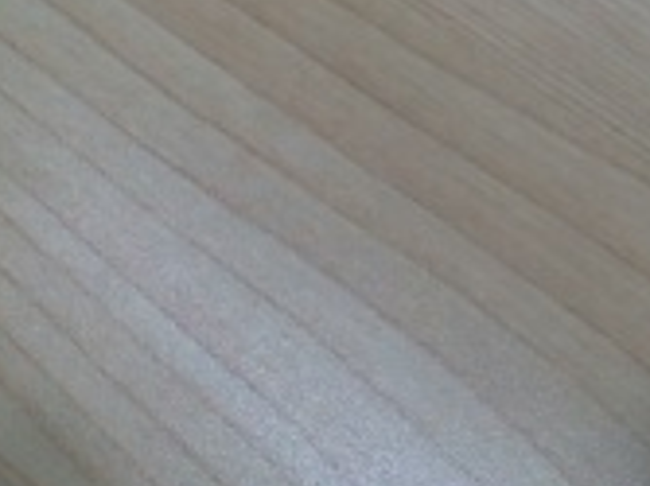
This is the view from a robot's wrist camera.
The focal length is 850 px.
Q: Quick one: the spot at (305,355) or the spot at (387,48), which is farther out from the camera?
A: the spot at (387,48)
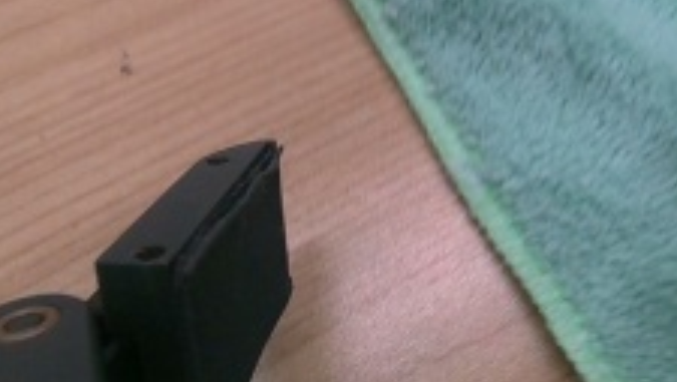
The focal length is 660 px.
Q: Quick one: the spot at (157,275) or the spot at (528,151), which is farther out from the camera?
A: the spot at (528,151)
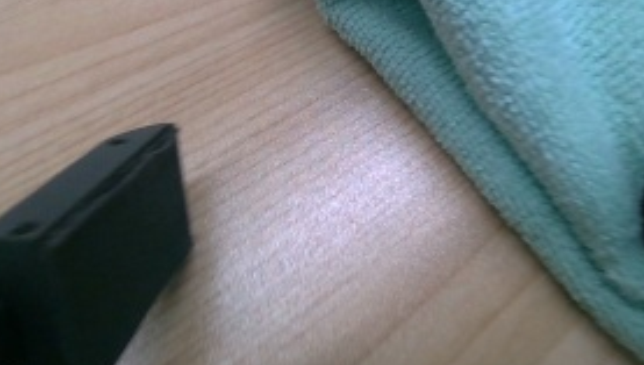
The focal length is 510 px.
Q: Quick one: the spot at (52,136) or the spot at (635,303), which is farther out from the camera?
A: the spot at (52,136)
